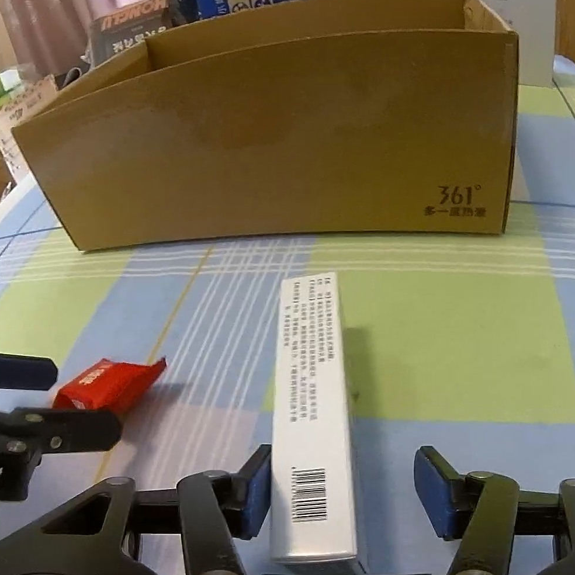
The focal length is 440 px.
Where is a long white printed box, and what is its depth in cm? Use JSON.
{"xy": [312, 414], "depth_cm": 12.8}
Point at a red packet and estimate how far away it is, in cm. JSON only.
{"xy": [108, 382], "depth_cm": 17.7}
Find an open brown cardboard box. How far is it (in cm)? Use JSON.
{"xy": [277, 151], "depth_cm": 21.9}
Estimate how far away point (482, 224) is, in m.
0.238
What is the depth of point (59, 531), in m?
0.066
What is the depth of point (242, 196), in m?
0.246
